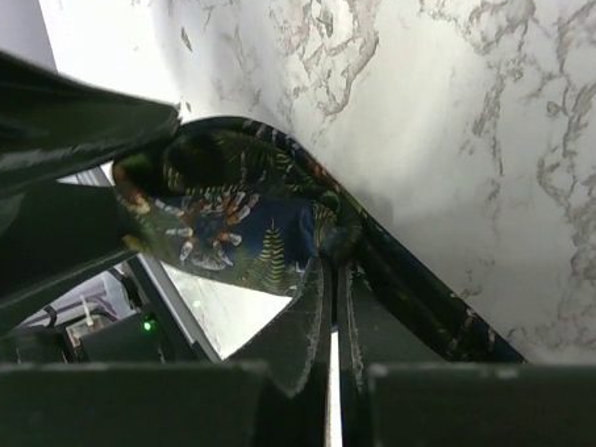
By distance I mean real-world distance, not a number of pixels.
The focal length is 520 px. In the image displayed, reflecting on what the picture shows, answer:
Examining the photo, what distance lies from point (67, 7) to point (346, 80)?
0.343 m

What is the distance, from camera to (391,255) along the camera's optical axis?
13.4 centimetres

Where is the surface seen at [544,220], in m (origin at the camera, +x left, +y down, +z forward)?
(-0.046, -0.001, 0.092)

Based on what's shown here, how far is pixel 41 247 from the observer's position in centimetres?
17.2

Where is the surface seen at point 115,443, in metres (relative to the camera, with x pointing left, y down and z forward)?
(0.011, 0.013, 0.033)

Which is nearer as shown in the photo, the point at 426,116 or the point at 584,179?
the point at 584,179

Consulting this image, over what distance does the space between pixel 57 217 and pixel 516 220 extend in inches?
5.86

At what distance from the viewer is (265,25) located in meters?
0.155

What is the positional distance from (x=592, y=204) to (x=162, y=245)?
0.122m

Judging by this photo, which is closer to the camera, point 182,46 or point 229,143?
point 229,143

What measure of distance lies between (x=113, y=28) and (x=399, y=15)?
0.242m

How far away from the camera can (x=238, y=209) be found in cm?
15.1

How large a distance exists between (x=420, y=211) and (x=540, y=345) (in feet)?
0.130

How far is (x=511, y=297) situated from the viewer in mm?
106

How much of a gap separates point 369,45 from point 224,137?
0.207 feet

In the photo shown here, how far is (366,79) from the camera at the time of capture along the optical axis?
12.2 cm

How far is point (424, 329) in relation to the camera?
0.125 metres

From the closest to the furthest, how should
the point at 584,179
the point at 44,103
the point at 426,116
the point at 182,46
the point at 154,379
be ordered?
1. the point at 154,379
2. the point at 584,179
3. the point at 426,116
4. the point at 44,103
5. the point at 182,46

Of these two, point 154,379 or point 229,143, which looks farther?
point 229,143

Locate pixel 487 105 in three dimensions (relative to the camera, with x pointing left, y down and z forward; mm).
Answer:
(-36, -22, 94)

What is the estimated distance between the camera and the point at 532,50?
3.23 inches

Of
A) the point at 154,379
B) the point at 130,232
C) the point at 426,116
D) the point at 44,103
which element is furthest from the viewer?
the point at 130,232

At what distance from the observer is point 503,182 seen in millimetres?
98
